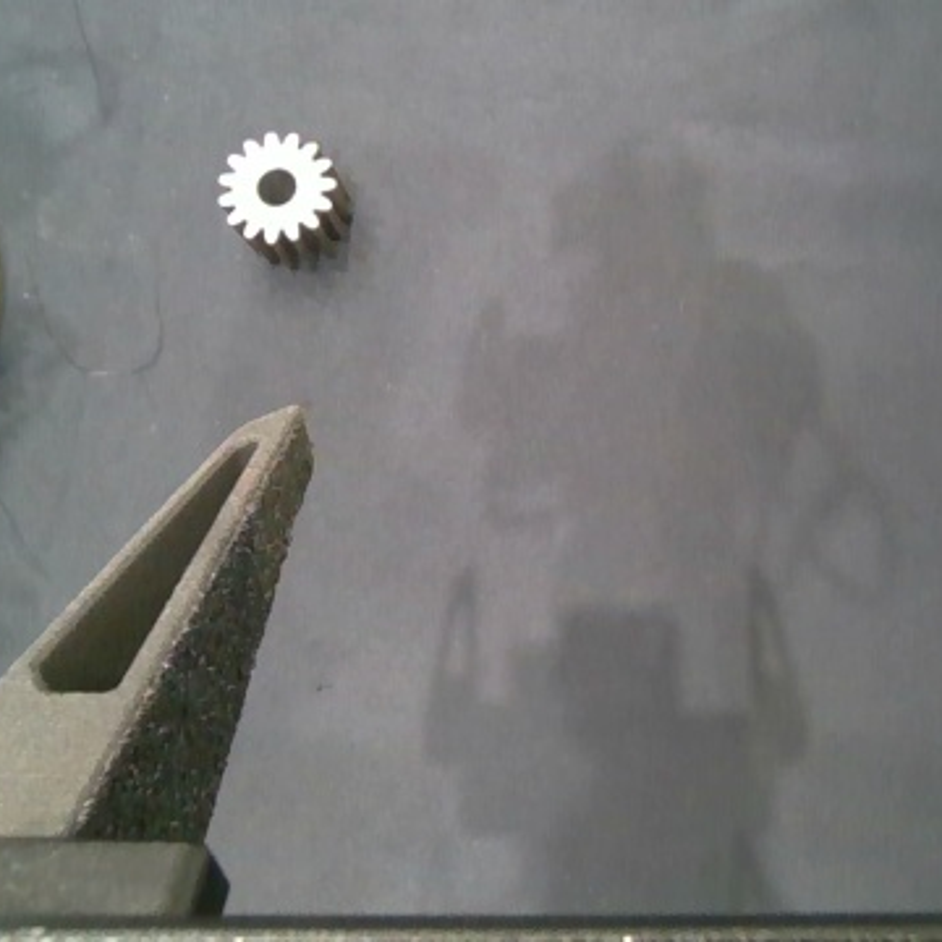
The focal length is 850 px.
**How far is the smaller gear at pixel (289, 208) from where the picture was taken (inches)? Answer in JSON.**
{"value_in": 11.8}

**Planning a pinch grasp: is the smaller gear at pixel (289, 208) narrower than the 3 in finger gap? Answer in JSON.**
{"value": true}

